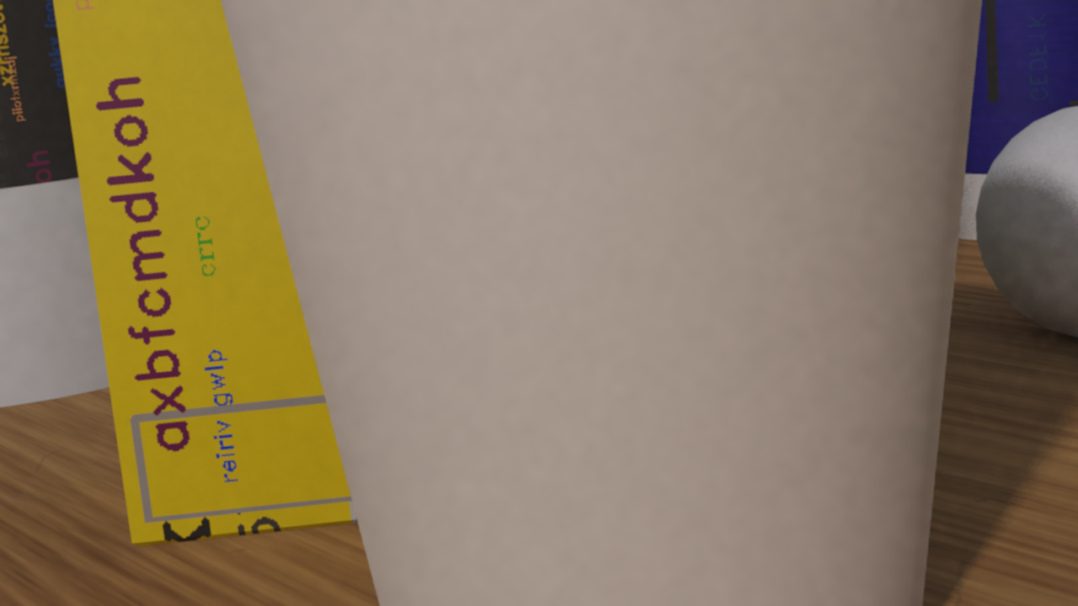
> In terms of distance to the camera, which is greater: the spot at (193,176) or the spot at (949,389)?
spot at (949,389)
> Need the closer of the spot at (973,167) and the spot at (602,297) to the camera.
spot at (602,297)
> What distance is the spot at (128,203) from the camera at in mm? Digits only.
230
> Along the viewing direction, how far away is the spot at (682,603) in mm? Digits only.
164
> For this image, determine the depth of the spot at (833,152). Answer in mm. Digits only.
154
